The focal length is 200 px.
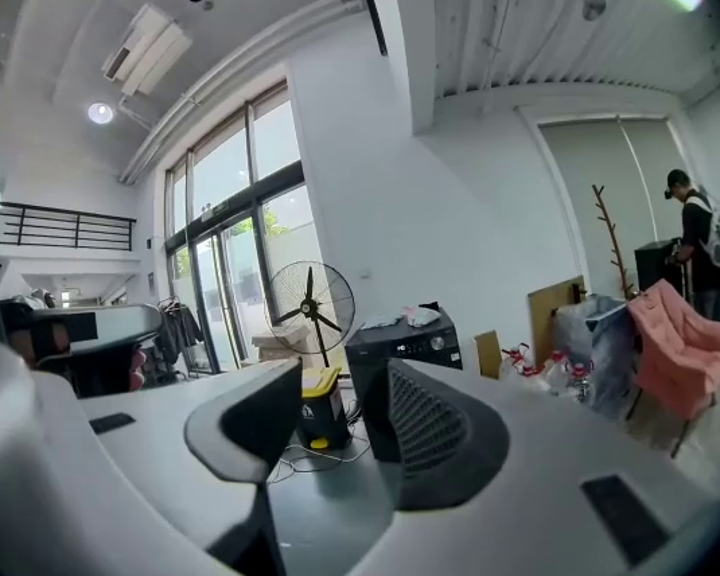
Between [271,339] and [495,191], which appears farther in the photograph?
[271,339]

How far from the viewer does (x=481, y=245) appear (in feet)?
5.994

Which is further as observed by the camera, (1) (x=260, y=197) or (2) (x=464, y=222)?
(1) (x=260, y=197)

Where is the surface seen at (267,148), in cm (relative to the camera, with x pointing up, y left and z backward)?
(236.5, 156.0, -277.2)

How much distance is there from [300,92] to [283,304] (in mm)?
3064

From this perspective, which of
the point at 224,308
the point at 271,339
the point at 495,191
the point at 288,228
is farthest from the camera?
the point at 224,308

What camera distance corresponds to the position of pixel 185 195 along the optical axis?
11.162ft

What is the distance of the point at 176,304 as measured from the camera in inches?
122.43

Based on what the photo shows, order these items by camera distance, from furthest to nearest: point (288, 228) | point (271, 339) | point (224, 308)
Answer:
point (224, 308) > point (288, 228) > point (271, 339)

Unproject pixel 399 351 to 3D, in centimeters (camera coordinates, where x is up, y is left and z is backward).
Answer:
(-37.5, -23.0, -117.6)

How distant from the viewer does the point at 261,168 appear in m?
2.833

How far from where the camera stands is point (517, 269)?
1761 mm

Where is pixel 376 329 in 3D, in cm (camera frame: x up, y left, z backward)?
(-31.4, -12.4, -155.1)

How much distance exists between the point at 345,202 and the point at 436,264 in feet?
3.858

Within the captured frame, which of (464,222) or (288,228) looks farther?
(288,228)

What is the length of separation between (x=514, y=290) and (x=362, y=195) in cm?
184.0

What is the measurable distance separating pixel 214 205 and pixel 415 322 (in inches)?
159.53

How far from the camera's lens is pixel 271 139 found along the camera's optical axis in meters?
2.736

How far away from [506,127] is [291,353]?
137.78 inches

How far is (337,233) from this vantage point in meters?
2.178

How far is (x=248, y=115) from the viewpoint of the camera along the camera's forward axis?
2756mm

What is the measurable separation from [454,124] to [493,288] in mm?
1768

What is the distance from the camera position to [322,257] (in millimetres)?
2254
